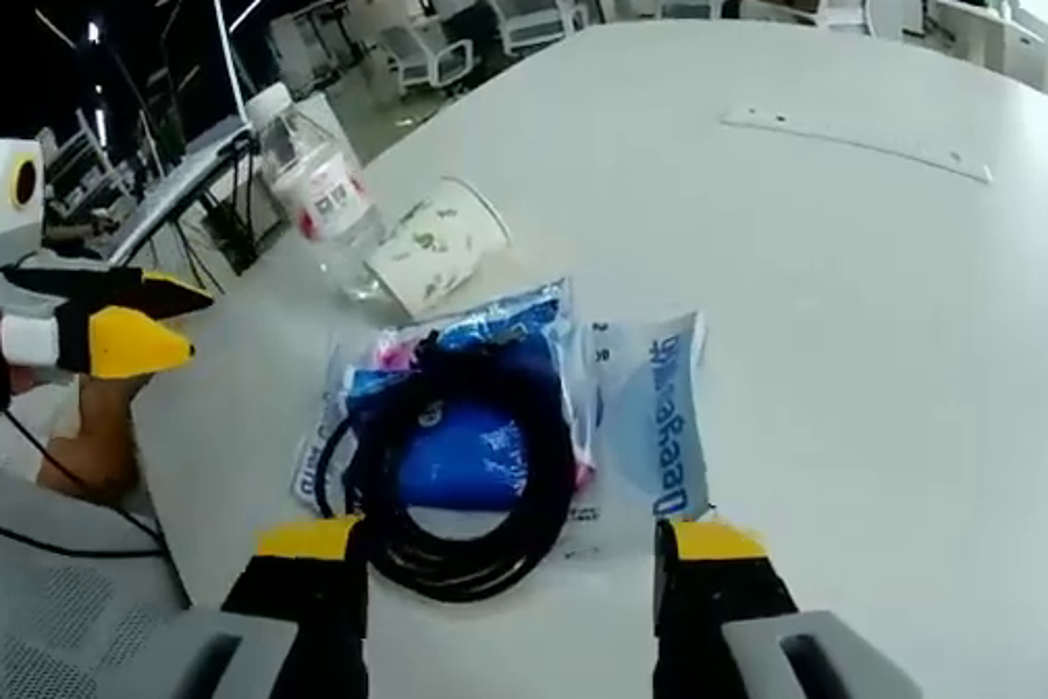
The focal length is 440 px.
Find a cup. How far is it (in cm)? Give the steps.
Location: (452, 229)
Edges: (390, 290), (485, 203)
Apparent span = √((485 − 390)² + (290 − 203)²) = 129 px
True span ≈ 7.9 cm
Distance = focal length × true span / apparent span = 440 × 7.9 / 129 = 26.9 cm
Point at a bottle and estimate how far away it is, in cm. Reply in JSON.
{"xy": [308, 167], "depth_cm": 25.5}
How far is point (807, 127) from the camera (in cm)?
30.2
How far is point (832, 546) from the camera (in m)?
0.116
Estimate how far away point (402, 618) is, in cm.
15.7
